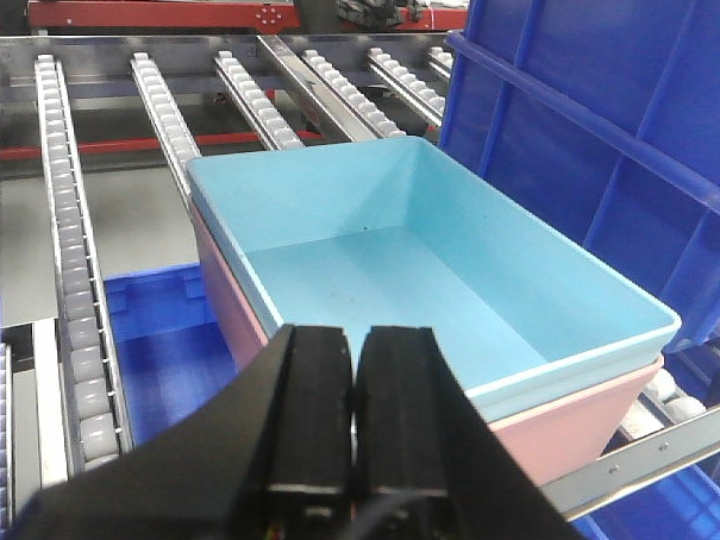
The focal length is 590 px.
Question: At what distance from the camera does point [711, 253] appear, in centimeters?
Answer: Close to 48.1 cm.

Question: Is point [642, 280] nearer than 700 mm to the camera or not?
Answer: yes

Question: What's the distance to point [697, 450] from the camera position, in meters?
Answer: Somewhere near 0.520 m.

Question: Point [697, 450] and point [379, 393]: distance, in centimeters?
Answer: I get 53.0 cm.

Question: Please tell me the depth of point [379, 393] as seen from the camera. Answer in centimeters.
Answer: Approximately 9.2 cm.

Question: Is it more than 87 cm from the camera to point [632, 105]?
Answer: no

